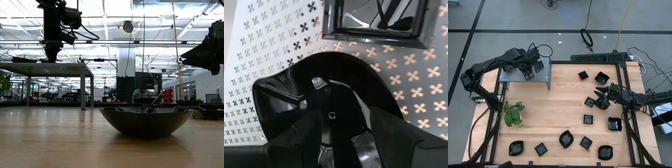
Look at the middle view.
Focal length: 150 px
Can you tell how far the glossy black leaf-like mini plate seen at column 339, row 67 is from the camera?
The glossy black leaf-like mini plate seen at column 339, row 67 sits about 10.3 cm away.
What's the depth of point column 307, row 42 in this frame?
Its depth is about 11.7 cm.
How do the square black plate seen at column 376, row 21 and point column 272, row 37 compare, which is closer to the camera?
Going with the square black plate seen at column 376, row 21.
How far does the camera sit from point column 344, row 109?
It's about 11.0 cm away.
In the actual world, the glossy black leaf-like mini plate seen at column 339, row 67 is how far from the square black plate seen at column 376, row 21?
Looks like 3.8 cm.
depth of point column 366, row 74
I'd estimate 9.9 cm.
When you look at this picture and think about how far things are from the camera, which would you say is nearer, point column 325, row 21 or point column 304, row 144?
Point column 304, row 144, it seems.
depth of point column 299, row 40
Approximately 11.9 cm.
